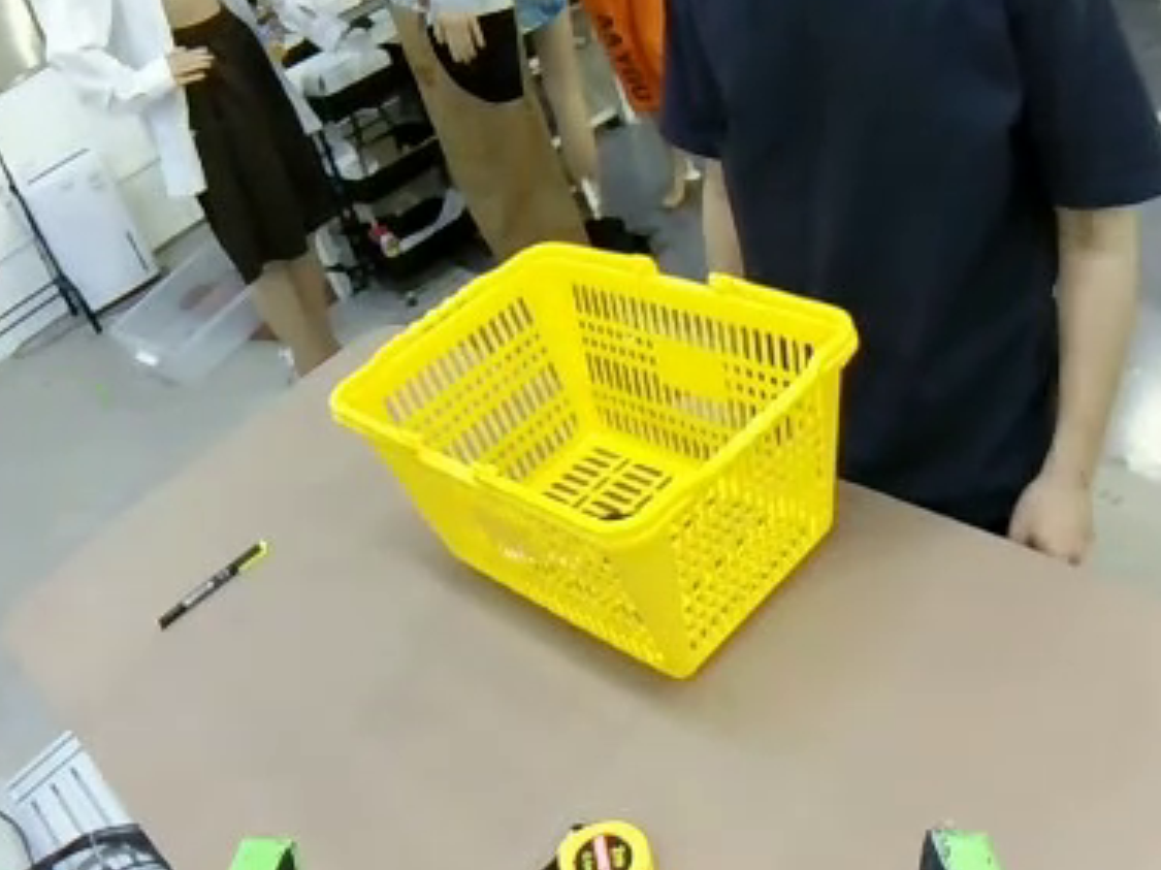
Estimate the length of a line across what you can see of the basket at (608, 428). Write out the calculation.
Actual span ~ 37.1 cm
Edge pixels: (428, 313), (823, 533)
Span in the image = sqrt((823 - 428)**2 + (533 - 313)**2) = 452 px
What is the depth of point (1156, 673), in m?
0.691
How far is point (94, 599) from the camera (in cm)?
109.7
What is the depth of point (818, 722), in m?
0.746
